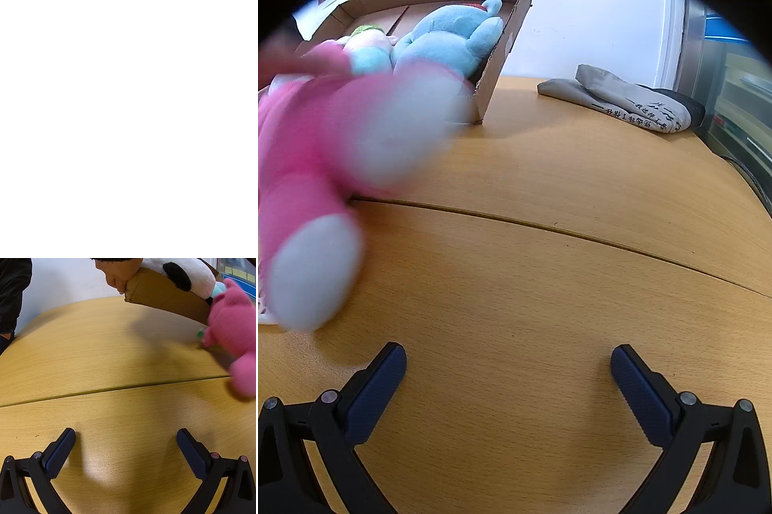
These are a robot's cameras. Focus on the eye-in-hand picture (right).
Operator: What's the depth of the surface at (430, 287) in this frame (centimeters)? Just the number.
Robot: 15.0
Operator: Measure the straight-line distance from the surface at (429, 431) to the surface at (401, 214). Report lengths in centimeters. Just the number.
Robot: 16.8
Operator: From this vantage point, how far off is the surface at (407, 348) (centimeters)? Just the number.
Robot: 12.4
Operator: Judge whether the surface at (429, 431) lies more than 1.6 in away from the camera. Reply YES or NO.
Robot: YES.
